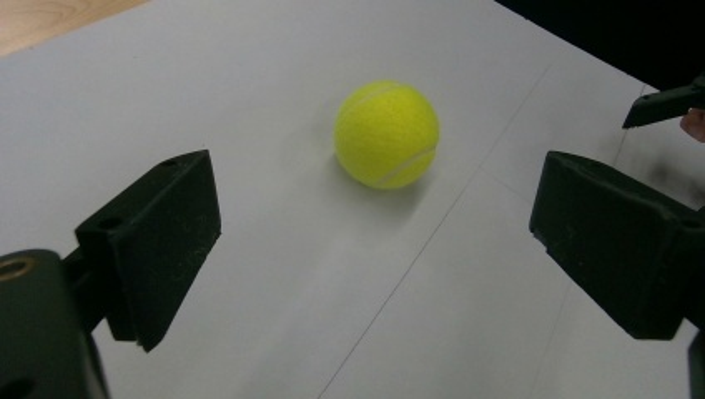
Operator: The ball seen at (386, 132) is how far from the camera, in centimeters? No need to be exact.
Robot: about 20 centimeters
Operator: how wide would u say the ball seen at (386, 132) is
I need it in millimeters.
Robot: about 61 millimeters
